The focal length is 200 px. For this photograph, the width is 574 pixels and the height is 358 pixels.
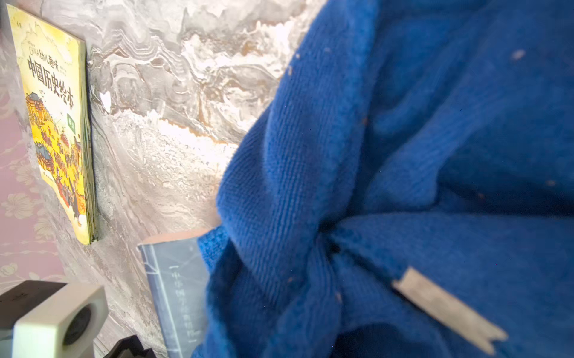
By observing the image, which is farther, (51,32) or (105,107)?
(51,32)

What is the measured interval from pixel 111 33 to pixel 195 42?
0.108 m

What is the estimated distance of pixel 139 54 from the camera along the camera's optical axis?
0.510ft

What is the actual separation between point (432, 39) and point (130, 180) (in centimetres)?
24.9

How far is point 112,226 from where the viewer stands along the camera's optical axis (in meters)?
0.249

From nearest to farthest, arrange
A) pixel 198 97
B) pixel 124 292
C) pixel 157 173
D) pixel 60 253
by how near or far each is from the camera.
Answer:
pixel 198 97, pixel 157 173, pixel 124 292, pixel 60 253

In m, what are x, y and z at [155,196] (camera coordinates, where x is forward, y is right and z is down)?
(0.183, -0.120, 0.017)

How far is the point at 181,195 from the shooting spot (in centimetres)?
16.2

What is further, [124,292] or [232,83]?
[124,292]

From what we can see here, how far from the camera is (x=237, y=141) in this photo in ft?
0.401

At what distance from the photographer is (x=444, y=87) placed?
61 mm

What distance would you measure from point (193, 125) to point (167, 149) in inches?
1.53

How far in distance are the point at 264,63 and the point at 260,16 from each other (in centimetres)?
2.1

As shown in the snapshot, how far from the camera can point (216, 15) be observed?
113 millimetres

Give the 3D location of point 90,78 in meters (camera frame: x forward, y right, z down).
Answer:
(0.204, -0.199, -0.092)

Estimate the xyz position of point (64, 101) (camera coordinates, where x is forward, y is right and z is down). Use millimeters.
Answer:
(240, -266, -83)

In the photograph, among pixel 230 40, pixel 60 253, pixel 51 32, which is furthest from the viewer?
pixel 60 253

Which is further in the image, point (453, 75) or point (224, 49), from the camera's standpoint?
point (224, 49)

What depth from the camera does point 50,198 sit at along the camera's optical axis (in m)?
0.384

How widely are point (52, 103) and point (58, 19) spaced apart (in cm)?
10.5

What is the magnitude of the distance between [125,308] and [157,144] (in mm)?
262

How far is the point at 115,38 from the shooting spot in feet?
0.551

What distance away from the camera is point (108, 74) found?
18.4 cm
